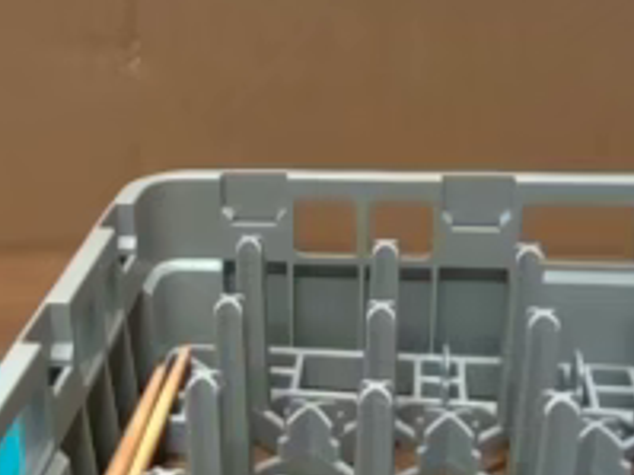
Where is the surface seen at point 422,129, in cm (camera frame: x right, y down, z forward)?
(5.5, -6.0, 60.2)

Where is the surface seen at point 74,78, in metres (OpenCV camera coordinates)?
(-0.143, -0.094, 0.599)

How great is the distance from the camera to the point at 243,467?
0.39 metres

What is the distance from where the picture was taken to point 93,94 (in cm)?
60.3

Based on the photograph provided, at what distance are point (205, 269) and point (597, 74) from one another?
249mm

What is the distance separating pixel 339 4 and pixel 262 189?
161mm

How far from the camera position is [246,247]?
1.379 ft

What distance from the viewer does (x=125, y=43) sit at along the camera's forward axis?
590 millimetres

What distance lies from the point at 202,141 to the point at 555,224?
8.64 inches

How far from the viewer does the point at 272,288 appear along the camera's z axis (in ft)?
1.56

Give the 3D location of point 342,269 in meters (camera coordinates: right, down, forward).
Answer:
(0.009, 0.014, 0.468)

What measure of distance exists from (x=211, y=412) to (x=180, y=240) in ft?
0.48

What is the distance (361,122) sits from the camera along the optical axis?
23.70 inches

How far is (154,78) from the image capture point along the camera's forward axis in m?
0.60

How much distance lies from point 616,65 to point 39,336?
37.1 cm

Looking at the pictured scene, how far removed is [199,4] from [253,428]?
0.26 m

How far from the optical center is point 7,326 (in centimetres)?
54.7

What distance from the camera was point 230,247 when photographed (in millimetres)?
469
